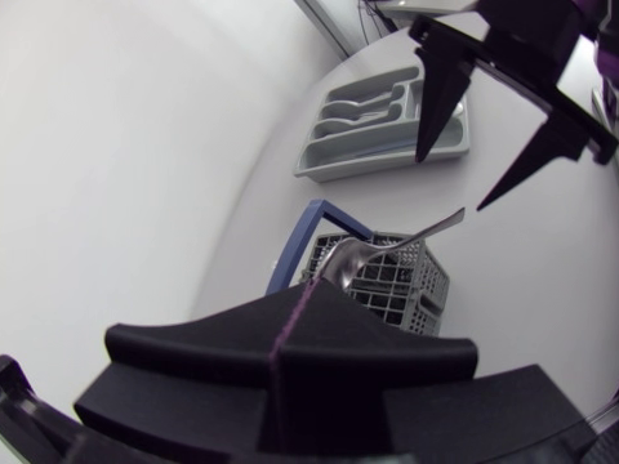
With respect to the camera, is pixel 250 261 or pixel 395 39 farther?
pixel 395 39

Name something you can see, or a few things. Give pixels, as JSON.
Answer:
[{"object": "organizer", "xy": [375, 123]}, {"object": "spoon", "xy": [375, 249]}]

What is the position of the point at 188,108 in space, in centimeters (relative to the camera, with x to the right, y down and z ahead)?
(-34.6, -34.1, 72.4)

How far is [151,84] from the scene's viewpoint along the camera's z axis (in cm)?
63.2

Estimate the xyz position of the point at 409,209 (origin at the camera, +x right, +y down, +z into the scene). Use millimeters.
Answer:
(160, -35, 449)

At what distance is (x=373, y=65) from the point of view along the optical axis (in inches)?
29.52

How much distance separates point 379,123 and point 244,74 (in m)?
0.544

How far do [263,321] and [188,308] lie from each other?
77.1 centimetres

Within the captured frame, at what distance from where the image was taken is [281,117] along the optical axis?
982 millimetres

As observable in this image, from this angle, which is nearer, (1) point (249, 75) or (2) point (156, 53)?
(2) point (156, 53)

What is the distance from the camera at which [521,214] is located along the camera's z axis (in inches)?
12.52

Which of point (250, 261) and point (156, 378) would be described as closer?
point (156, 378)

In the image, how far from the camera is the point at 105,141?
0.561m

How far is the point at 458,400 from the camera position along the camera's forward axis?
1.33 inches

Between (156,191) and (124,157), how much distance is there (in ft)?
0.406

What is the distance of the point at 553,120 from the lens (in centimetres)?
11.4

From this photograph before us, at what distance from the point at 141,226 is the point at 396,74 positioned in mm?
716

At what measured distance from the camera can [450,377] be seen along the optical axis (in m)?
0.038
